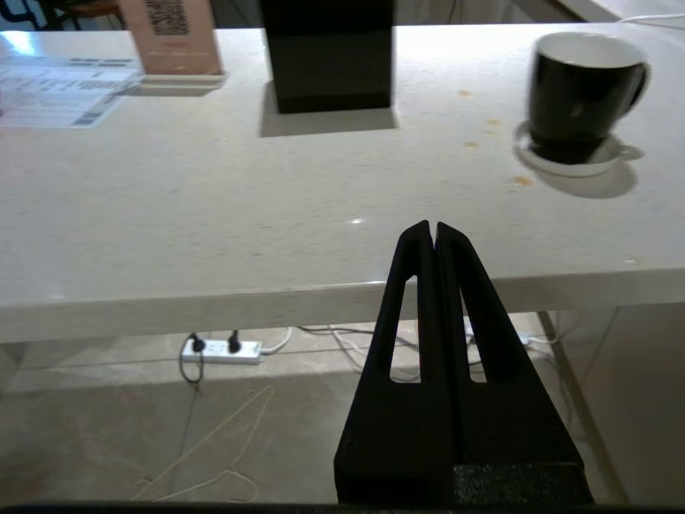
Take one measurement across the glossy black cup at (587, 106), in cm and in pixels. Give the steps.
Real span ≈ 12.1 cm
Edges: (581, 163), (595, 34)
Span in the image = √((595 − 581)² + (163 − 34)²) = 130 px
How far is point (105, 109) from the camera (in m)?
0.54
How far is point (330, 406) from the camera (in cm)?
123.3
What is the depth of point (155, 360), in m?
1.33
